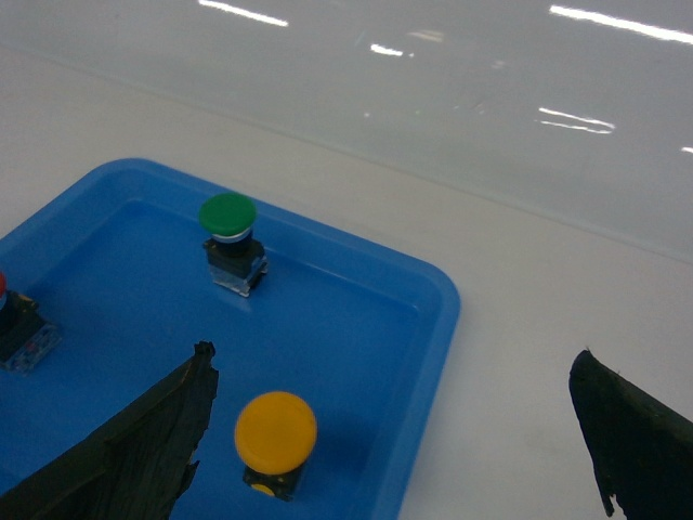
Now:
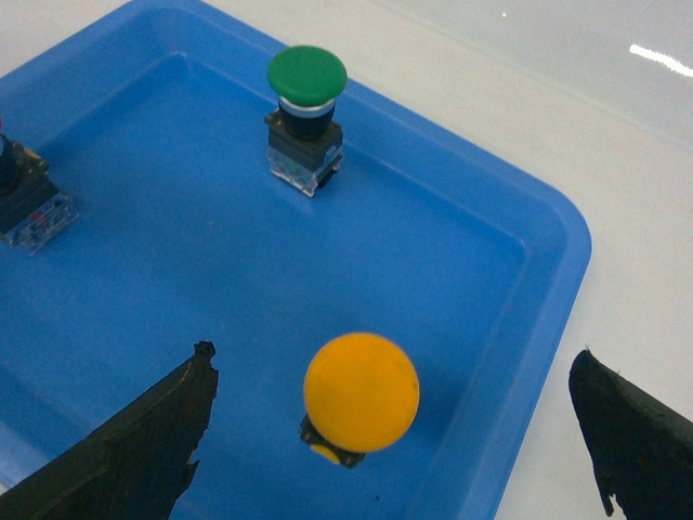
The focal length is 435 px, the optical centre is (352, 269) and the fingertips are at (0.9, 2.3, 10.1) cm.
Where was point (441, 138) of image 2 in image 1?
[341, 238]
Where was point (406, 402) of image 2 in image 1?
[306, 433]
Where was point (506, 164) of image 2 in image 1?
[391, 250]
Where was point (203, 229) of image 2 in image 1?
[162, 334]
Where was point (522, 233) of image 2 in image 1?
[414, 300]
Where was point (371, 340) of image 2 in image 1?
[279, 395]
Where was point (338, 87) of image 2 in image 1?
[251, 219]
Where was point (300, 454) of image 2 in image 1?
[246, 499]
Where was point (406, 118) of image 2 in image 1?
[313, 227]
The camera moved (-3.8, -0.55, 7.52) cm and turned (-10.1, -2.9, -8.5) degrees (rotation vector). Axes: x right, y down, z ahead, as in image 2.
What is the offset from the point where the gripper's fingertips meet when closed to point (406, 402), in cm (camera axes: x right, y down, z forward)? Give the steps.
In image 1: (306, 433)
Lens distortion: small
Corrected for the turn = (306, 433) rotated by (10.1, 2.9, 8.5) degrees = (313, 343)
Parallax in x = 313 - 406 = -93 px
Pixels from centre = 313 - 352 = -39 px
Depth = (focal length * move right - pixels from centre * move ahead) / parallax = (435 * (-3.8) - (-39) * 7.52) / (-93) = (-1653 - (-293.28)) / (-93) = -1359.72 / (-93) = 14.6 cm
Right of the camera = (x - centre x) * depth / focal length = (406 - 352) * 14.6 / 435 = 1.8 cm
Down from the camera = (y - centre y) * depth / focal length = (402 - 269) * 14.6 / 435 = 4.5 cm
From the fingertips = (right, down, depth) - fingertips = (1.8, 4.5, 14.6) - (0.9, 2.3, 10.1) = (0.9, 2.2, 4.5) cm
Between the fingers? no
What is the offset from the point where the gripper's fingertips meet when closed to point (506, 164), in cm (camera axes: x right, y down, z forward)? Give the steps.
In image 1: (391, 250)
Lens distortion: small
Corrected for the turn = (391, 250) rotated by (10.1, 2.9, 8.5) degrees = (423, 180)
Parallax in x = 423 - 506 = -83 px
Pixels from centre = 423 - 352 = 71 px
Depth = (focal length * move right - pixels from centre * move ahead) / parallax = (435 * (-3.8) - 71 * 7.52) / (-83) = (-1653 - 533.92) / (-83) = -2186.92 / (-83) = 26.3 cm
Right of the camera ≈ 9.3 cm
Down from the camera ≈ -6.5 cm
From the fingertips = (right, down, depth) - fingertips = (9.3, -6.5, 26.3) - (0.9, 2.3, 10.1) = (8.4, -8.8, 16.2) cm
Between the fingers? no
